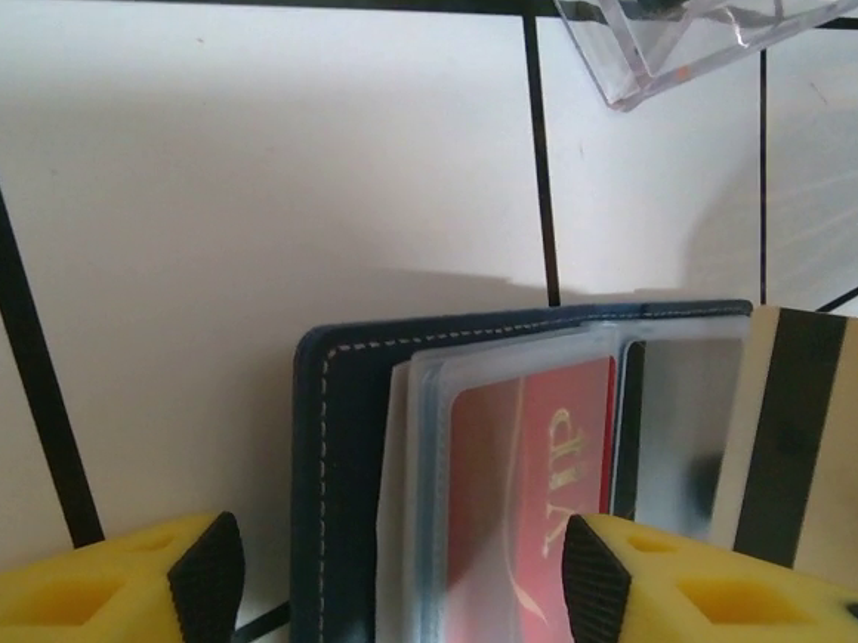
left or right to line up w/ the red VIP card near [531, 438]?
Right

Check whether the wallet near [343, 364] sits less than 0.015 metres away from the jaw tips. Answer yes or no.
No

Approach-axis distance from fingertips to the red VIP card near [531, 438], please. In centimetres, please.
1.9 centimetres

